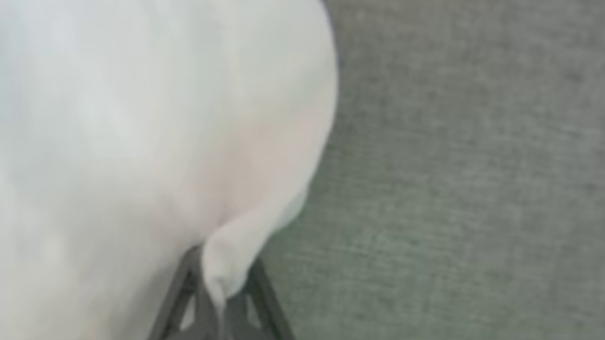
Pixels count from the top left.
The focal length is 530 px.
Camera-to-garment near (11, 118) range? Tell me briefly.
8.5 centimeters.

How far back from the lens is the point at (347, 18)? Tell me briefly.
Somewhere near 10.3 centimeters.

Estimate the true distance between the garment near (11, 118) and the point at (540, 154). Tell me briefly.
Looks like 9.8 centimeters.

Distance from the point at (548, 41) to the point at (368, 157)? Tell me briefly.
About 4.1 centimeters.

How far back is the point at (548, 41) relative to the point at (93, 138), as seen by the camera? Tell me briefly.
by 2.4 centimeters

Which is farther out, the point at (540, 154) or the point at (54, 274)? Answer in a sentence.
The point at (540, 154) is deeper.

